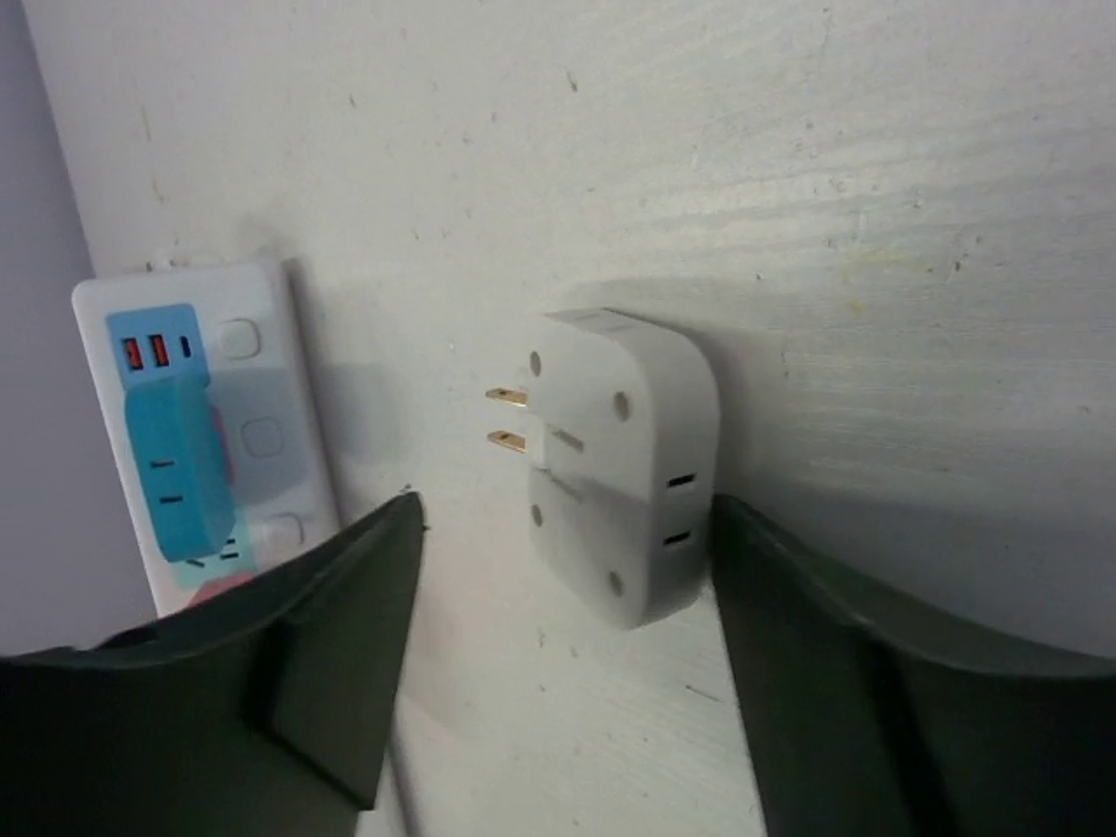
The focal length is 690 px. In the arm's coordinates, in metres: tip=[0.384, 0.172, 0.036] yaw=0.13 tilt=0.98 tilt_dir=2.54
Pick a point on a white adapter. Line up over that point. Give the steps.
White adapter: pixel (618, 443)
Spot straight below the gripper: (577, 507)
Error right in the picture ≈ 0.014 m
Error up in the picture ≈ 0.018 m
Picture right, in the arm's axes = (cos(yaw), sin(yaw)) = (cos(0.13), sin(0.13)) = (0.992, 0.130)
Picture up, in the arm's axes = (-sin(yaw), cos(yaw)) = (-0.130, 0.992)
Move = error right · picture right + error up · picture up = 0.014 · (0.992, 0.130) + 0.018 · (-0.130, 0.992) = (0.012, 0.020) m
New position = tip + move = (0.384, 0.172) + (0.012, 0.020) = (0.396, 0.192) m
Length of the move = √(0.012² + 0.020²) = 0.023 m
Lined up already (within 0.02 m)? 0.023 ≥ 0.02, so no
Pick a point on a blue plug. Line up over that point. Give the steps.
Blue plug: pixel (176, 443)
Spot straight below the gripper: (577, 507)
Error right in the picture ≈ -0.151 m
Error up in the picture ≈ -0.012 m (measured parallel to the ground, though from here the point appears above the landing spot)
Picture right, in the arm's axes = (cos(yaw), sin(yaw)) = (cos(0.13), sin(0.13)) = (0.992, 0.130)
Picture up, in the arm's axes = (-sin(yaw), cos(yaw)) = (-0.130, 0.992)
Move = error right · picture right + error up · picture up = -0.151 · (0.992, 0.130) + (-0.012) · (-0.130, 0.992) = (-0.148, -0.032) m
New position = tip + move = (0.384, 0.172) + (-0.148, -0.032) = (0.236, 0.140) m
Length of the move = √((-0.148)² + (-0.032)²) = 0.151 m
Lined up already (within 0.02 m)? 0.151 ≥ 0.02, so no
